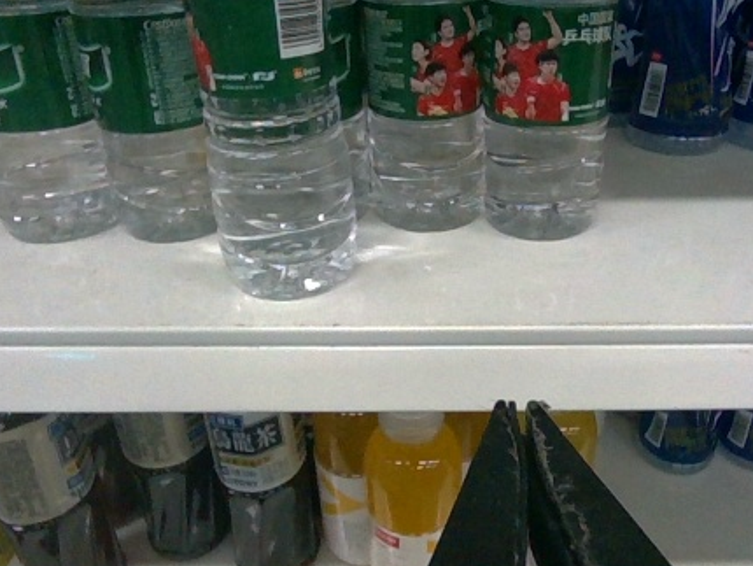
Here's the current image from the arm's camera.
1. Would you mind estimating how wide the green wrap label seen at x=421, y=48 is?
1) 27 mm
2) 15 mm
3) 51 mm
3
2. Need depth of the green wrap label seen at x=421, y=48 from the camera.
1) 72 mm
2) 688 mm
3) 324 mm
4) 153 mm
3
